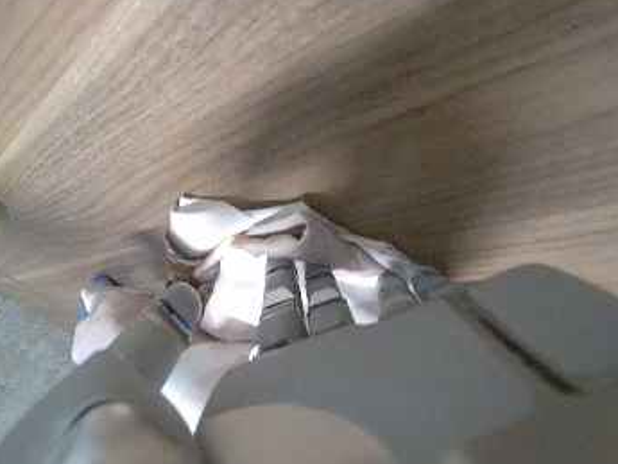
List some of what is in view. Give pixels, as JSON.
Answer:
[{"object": "crumpled cloth", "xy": [240, 249]}]

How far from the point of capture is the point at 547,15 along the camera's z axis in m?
0.108

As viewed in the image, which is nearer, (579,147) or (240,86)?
(579,147)

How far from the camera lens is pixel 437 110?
5.41 inches

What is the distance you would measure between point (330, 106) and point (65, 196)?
0.235 m

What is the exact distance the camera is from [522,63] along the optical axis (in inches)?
4.68

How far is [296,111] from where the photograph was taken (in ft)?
0.511

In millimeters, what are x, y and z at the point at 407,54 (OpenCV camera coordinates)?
(30, -50, 126)

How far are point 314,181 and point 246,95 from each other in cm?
4.7

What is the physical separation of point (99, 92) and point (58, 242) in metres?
0.247

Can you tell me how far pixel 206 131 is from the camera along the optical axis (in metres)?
0.180

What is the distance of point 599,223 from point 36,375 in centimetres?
132.1

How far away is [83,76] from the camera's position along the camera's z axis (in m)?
0.178

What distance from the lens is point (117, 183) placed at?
242mm

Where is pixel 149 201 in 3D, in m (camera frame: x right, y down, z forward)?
(-0.103, -0.018, 0.246)

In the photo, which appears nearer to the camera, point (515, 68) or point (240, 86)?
point (515, 68)

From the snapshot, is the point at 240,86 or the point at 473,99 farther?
the point at 240,86

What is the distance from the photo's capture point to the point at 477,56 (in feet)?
0.396
